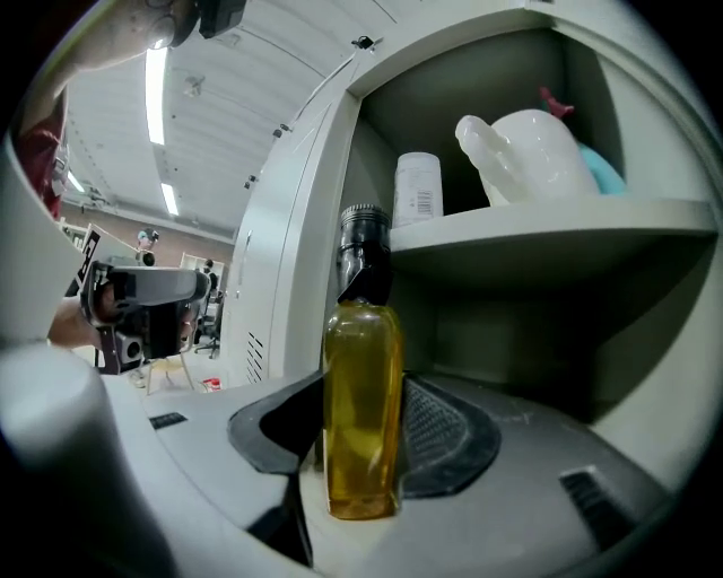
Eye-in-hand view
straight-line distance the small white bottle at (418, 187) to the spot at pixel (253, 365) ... 9 in
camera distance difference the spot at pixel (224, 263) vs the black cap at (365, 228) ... 167 in
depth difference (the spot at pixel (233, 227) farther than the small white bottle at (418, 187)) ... 164 in
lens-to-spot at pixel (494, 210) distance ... 3 in
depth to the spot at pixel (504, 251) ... 4 in
